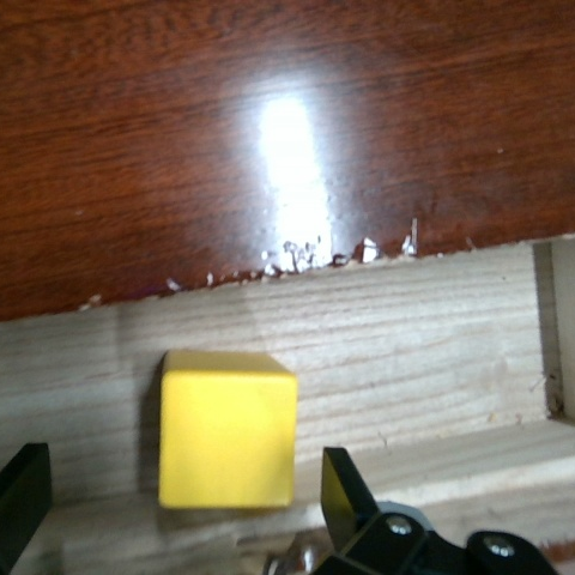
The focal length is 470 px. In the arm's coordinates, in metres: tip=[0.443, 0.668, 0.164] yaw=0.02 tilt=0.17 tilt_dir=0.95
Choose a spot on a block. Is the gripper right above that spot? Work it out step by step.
Block: pixel (229, 427)
Where the gripper would land: (190, 455)
Error right in the image ≈ 0.015 m
Error up in the image ≈ 0.010 m
Image right, in the arm's axes = (cos(yaw), sin(yaw)) = (cos(0.02), sin(0.02)) = (1.000, 0.020)
Image up, in the arm's axes = (-sin(yaw), cos(yaw)) = (-0.020, 1.000)
Move = error right × image right + error up × image up = 0.015 × (1.000, 0.020) + 0.010 × (-0.020, 1.000) = (0.015, 0.010) m
Goal = tip + move = (0.443, 0.668) + (0.015, 0.010) = (0.458, 0.678) m
Length of the move = √(0.015² + 0.010²) = 0.018 m
Lined up (within 0.02 m)? 0.018 < 0.02, so yes
